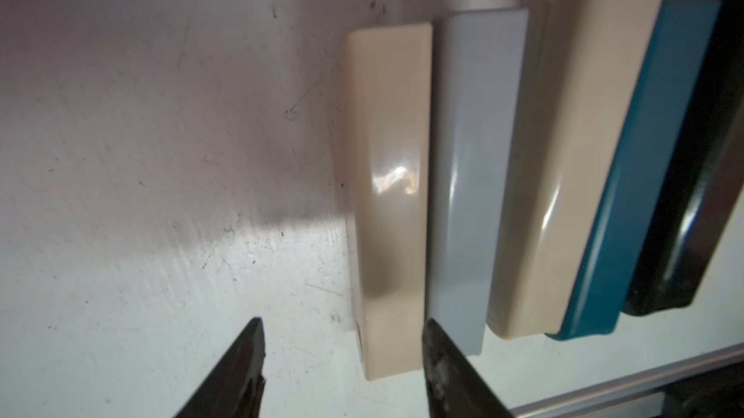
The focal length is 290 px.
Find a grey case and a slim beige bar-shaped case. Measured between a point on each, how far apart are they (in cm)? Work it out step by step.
Grey case: at (478, 39), depth ≈ 8.8 cm
Slim beige bar-shaped case: at (386, 55), depth ≈ 8.4 cm
Gap across the image ≈ 2.9 cm
Depth gap = 8.8 − 8.4 = 0.4 cm
Distance = √(gap across the image² + depth gap²) = √(2.9² + 0.4²) = 2.9 cm
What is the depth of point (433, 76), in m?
0.093
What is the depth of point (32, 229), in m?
0.118
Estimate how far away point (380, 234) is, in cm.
10.5
